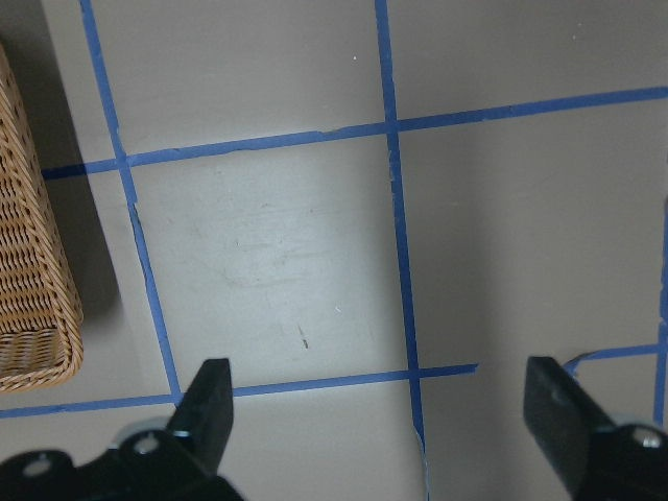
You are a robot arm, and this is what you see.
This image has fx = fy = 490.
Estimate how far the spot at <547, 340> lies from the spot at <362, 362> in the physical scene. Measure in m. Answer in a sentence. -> I'd say 0.180 m.
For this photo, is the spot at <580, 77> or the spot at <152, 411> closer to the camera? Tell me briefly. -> The spot at <580, 77>, I think.
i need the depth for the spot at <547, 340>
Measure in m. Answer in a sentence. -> The camera is 0.472 m from the spot at <547, 340>.
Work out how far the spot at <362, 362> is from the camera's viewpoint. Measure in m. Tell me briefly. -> About 0.482 m.
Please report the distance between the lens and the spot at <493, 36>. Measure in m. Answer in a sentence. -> Its depth is about 0.400 m.
